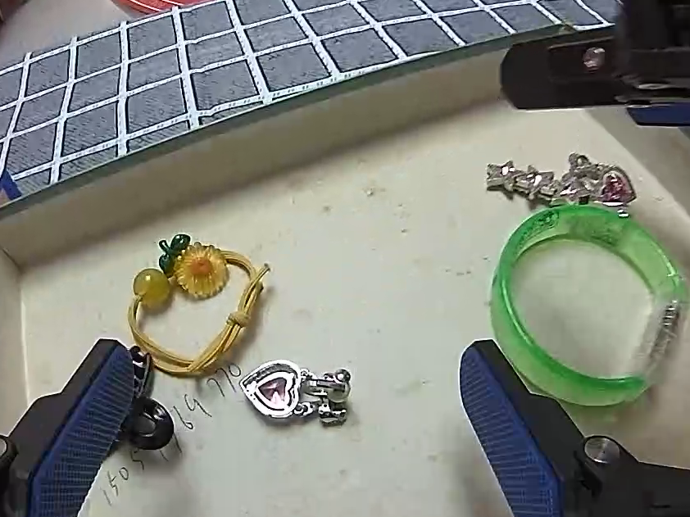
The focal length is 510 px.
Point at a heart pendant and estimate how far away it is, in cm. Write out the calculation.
Location: (281, 390)
Edge pixels: (240, 388), (349, 396)
Size in pixels = sqrt((349 - 240)^2 + (396 - 388)^2) = 109 px
Physical size ≈ 3.4 cm
Depth = focal length * physical size / size in pixels = 510 * 3.4 / 109 = 15.9 cm
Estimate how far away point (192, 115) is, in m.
0.254
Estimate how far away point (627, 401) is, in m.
0.132
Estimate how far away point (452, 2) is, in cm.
30.4
